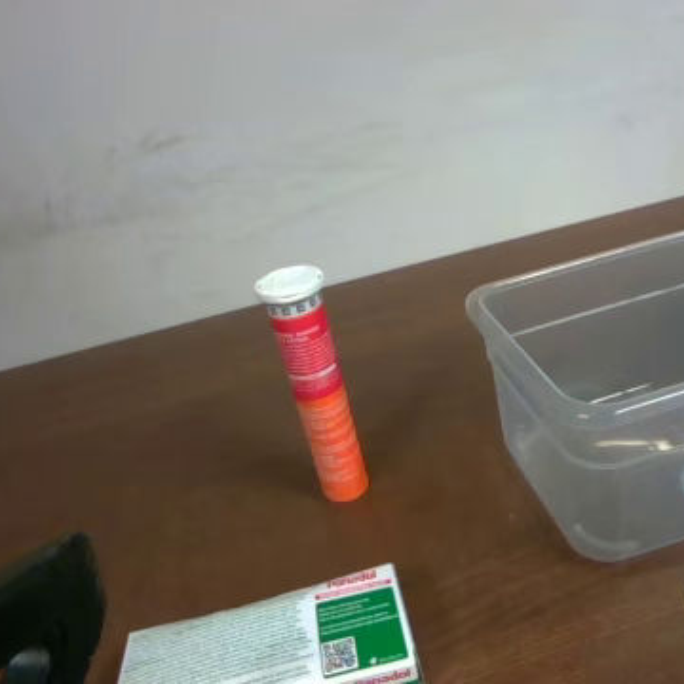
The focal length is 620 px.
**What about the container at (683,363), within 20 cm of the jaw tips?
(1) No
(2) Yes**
1

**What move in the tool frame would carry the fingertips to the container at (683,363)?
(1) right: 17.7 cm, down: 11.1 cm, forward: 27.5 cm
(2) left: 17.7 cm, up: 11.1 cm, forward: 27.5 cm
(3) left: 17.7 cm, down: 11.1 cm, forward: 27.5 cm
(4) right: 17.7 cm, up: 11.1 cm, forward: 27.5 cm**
1

